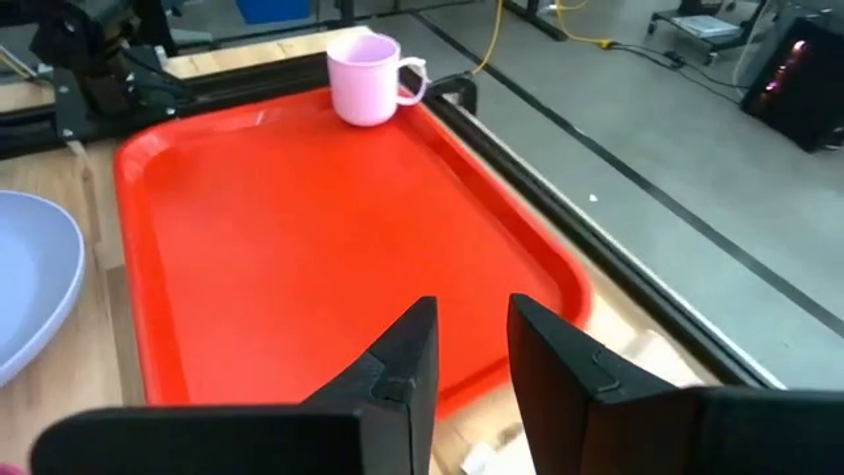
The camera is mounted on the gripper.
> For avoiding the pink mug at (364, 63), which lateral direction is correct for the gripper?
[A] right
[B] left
[A] right
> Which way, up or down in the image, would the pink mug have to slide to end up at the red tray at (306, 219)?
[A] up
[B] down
[B] down
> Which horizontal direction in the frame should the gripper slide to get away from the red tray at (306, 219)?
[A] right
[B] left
[A] right
